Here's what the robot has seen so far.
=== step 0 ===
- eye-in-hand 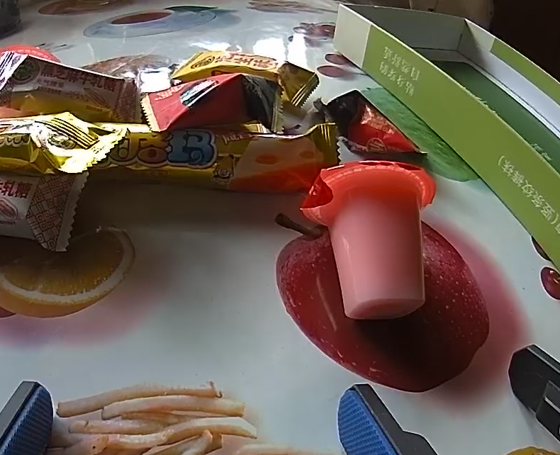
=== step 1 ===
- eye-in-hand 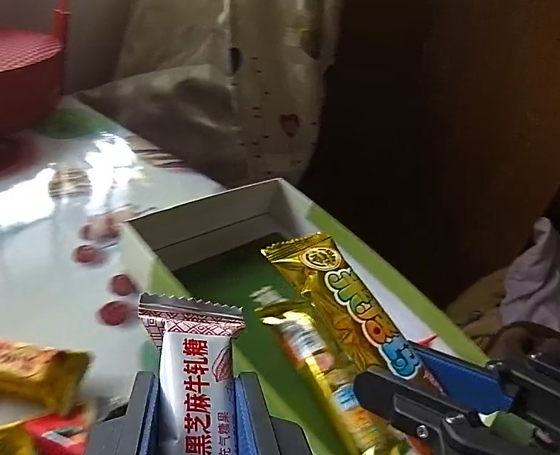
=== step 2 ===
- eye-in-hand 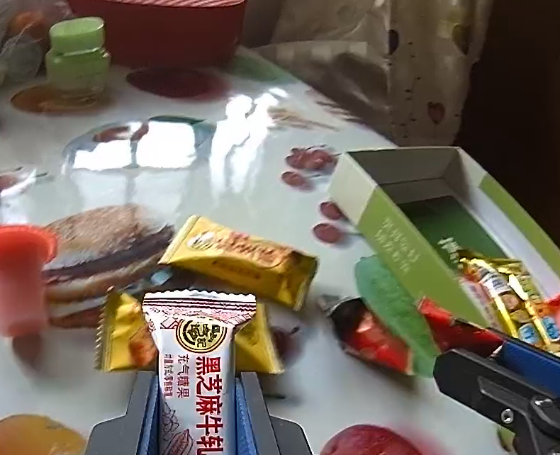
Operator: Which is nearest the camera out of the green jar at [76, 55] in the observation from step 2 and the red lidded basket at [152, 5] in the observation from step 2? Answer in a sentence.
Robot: The green jar is the nearer one.
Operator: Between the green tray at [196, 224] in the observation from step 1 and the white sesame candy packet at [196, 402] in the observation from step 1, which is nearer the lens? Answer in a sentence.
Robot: The white sesame candy packet is closest.
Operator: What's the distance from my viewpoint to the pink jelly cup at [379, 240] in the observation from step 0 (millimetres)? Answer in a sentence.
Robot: I'd say 134 mm.
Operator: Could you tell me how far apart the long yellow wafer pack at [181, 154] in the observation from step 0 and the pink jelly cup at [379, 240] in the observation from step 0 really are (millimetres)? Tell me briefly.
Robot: Estimated: 79 mm.
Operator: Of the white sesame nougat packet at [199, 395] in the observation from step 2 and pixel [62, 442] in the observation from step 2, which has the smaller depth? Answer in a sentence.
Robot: Pretty sure it's the white sesame nougat packet at [199, 395] in the observation from step 2.
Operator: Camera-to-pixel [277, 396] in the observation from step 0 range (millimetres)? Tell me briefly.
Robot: Around 121 mm.
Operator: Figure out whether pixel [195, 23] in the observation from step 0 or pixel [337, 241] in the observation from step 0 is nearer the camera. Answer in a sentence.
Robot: Pixel [337, 241] in the observation from step 0 is the nearer one.
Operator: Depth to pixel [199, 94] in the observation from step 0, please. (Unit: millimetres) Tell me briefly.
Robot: Roughly 169 mm from the viewpoint.
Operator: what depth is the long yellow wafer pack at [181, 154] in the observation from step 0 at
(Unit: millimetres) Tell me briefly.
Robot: Estimated at 160 mm.
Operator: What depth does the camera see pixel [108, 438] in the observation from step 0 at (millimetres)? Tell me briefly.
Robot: About 102 mm from the camera.
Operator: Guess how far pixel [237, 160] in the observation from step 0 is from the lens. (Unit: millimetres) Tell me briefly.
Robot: 165 mm or so.
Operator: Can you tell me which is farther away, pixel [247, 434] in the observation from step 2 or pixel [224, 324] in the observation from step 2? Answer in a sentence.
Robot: Pixel [224, 324] in the observation from step 2 is farther.
